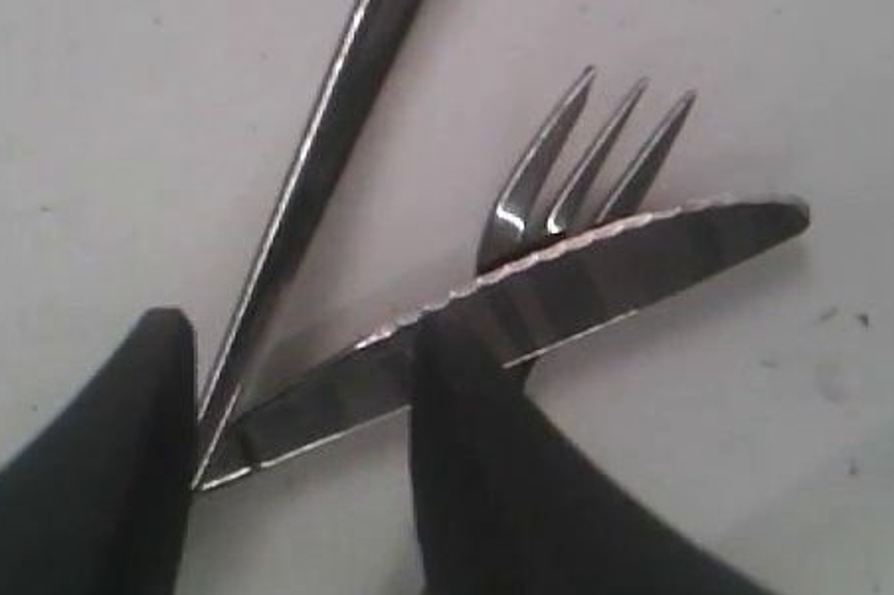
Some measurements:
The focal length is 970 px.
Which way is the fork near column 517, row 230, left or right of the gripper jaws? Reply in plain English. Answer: Relative to the gripper, the fork near column 517, row 230 is on the right.
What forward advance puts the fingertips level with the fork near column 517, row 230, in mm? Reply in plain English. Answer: Only counting the approach direction, the fork near column 517, row 230 is forward of the fingertip plane by 45 millimeters.
